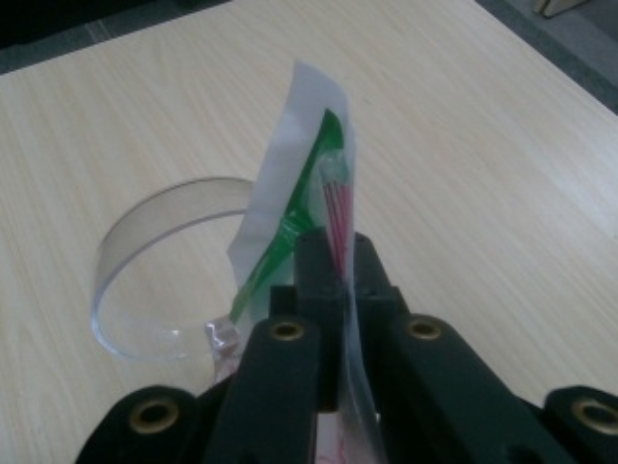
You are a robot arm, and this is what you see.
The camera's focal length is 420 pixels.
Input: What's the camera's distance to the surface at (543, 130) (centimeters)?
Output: Roughly 39.1 cm.
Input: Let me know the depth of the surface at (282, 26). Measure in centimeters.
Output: 42.2 cm, roughly.
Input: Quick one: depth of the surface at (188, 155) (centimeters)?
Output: Close to 34.1 cm.
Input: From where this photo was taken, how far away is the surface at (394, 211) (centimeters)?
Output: 33.5 cm, roughly.
